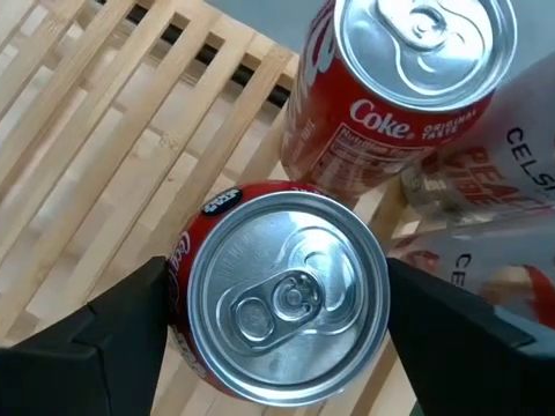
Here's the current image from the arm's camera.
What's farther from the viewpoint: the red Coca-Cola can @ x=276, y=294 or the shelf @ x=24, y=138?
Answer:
the shelf
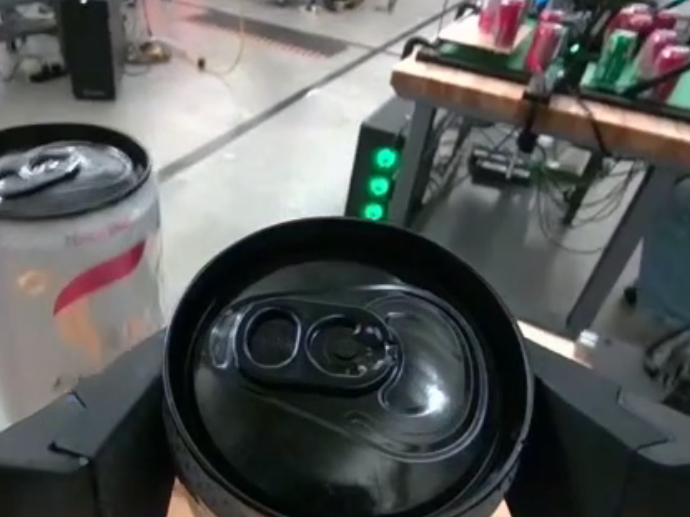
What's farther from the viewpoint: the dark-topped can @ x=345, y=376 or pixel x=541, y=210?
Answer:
pixel x=541, y=210
